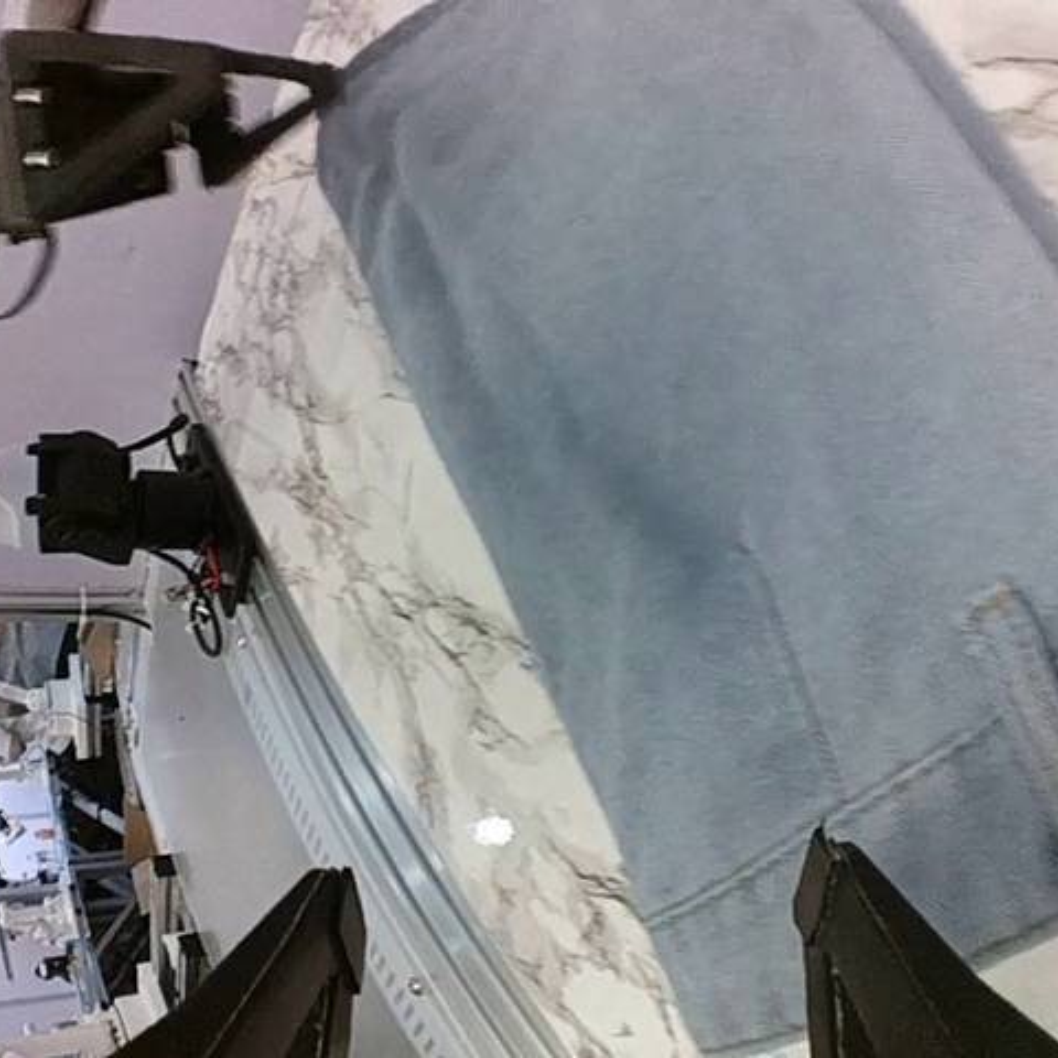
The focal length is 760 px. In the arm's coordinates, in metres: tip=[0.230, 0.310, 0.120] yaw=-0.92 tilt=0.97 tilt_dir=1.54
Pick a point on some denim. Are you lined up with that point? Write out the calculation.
Denim: pixel (752, 342)
Where the gripper would land if it went straight down: (884, 767)
Gap right in the picture ≈ -0.034 m
Gap up in the picture ≈ 0.109 m
Picture right, in the arm's axes = (cos(yaw), sin(yaw)) = (cos(-0.92), sin(-0.92)) = (0.606, -0.796)
Picture up, in the arm's axes = (-sin(yaw), cos(yaw)) = (0.796, 0.606)
Move = gap right × picture right + gap up × picture up = -0.034 × (0.606, -0.796) + 0.109 × (0.796, 0.606) = (0.066, 0.093) m
Target = tip + move = (0.230, 0.310) + (0.066, 0.093) = (0.296, 0.403) m
Length of the move = √(0.066² + 0.093²) = 0.114 m
Lined up (within 0.02 m)? 0.114 ≥ 0.02, so no
